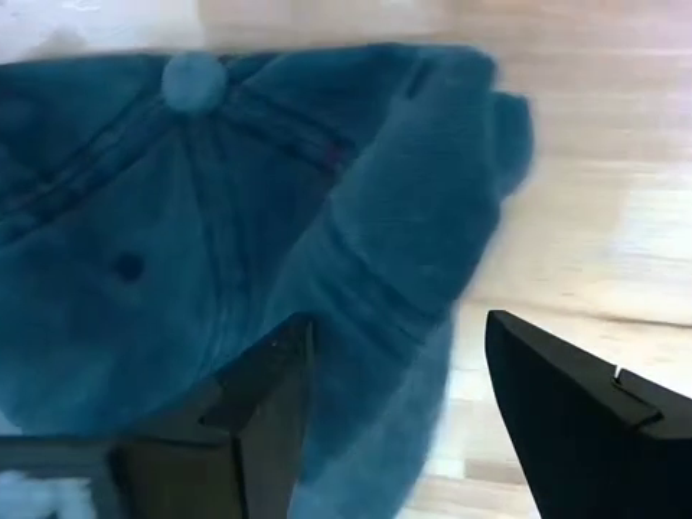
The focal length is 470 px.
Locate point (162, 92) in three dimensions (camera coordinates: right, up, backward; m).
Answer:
(-0.052, 0.047, -0.134)

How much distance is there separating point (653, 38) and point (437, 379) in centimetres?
12.1

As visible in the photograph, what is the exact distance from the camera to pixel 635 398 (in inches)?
2.57

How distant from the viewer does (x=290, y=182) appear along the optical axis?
13.8 cm

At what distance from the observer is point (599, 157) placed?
4.85 inches

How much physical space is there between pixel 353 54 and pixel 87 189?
0.09 metres

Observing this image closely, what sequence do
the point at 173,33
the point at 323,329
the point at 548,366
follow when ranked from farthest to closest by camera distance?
the point at 173,33
the point at 323,329
the point at 548,366

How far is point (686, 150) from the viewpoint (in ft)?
0.39

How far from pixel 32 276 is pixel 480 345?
14.5 cm

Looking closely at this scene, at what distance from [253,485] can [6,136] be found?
0.441 ft

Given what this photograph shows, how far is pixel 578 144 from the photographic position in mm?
123

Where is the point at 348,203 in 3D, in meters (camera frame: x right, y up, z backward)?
(0.001, 0.012, -0.101)

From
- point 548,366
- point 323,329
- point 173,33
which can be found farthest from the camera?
point 173,33

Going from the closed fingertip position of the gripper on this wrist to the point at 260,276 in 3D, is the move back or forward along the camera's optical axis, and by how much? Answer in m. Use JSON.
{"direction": "forward", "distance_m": 0.041}

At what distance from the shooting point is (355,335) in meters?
0.10

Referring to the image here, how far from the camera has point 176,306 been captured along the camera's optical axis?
157 mm

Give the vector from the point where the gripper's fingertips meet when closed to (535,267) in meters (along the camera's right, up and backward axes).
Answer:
(0.044, 0.016, -0.034)

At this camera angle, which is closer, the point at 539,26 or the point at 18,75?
the point at 539,26

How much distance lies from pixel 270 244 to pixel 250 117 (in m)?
0.04

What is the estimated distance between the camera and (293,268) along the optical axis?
11.3 centimetres

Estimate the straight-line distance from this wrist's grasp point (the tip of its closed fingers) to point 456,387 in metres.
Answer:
0.07

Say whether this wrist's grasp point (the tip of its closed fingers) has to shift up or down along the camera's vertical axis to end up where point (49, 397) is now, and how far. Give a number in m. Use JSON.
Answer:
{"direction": "down", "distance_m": 0.024}

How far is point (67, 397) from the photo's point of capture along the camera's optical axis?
0.15 metres

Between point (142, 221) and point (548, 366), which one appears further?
point (142, 221)

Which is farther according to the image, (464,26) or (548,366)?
(464,26)

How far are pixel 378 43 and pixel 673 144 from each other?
8.1 cm

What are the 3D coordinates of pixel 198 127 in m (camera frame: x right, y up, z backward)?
(-0.042, 0.038, -0.136)
